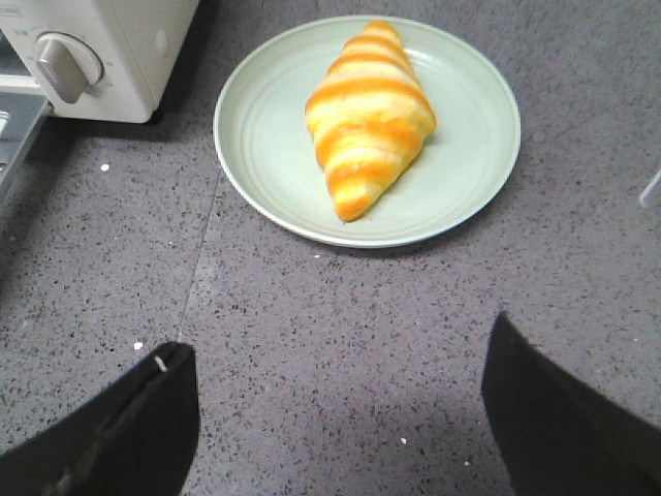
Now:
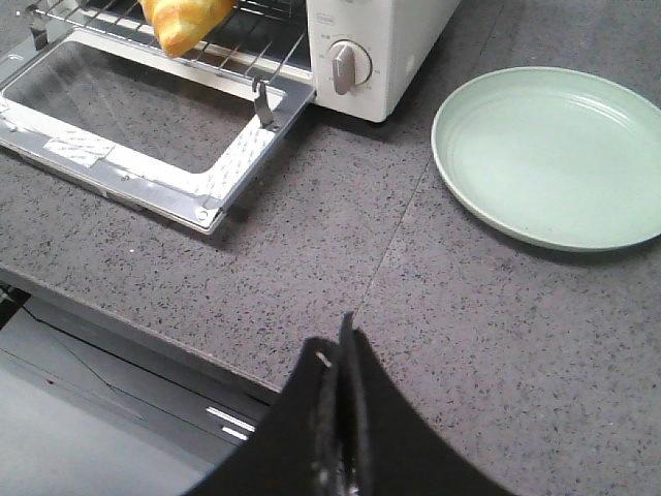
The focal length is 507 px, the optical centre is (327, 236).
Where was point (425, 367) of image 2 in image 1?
[261, 425]
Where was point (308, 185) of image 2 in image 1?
[76, 224]
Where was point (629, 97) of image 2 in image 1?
[427, 25]
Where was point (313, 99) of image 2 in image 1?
[51, 111]
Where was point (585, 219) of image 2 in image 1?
[408, 182]
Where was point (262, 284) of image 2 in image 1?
[34, 381]
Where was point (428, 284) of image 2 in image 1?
[249, 314]
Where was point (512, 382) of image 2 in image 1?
[365, 409]
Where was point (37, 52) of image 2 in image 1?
out of view
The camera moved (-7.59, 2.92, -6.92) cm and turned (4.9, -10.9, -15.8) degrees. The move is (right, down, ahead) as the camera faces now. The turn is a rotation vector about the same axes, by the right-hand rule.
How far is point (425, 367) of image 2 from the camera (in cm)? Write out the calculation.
Match in image 1: (261, 425)
Lens distortion: small
With the camera's turn undone = (261, 425) rotated by (-4.9, 10.9, 15.8) degrees = (300, 459)
Disparity in x = 300 - 425 = -125 px
Pixels from centre = 300 - 327 = -27 px
Depth = (focal length * move right - pixels from centre * move ahead) / disparity = (507 * (-7.59) - (-27) * (-6.92)) / (-125) = (-3848.13 - 186.84) / (-125) = -4034.97 / (-125) = 32.3 cm
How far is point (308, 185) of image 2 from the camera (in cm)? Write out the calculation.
Match in image 1: (76, 224)
Lens distortion: small
With the camera's turn undone = (76, 224) rotated by (-4.9, 10.9, 15.8) degrees = (192, 216)
Disparity in x = 192 - 308 = -116 px
Pixels from centre = 192 - 327 = -135 px
Depth = (focal length * move right - pixels from centre * move ahead) / disparity = (507 * (-7.59) - (-135) * (-6.92)) / (-116) = (-3848.13 - 934.2) / (-116) = -4782.33 / (-116) = 41.2 cm
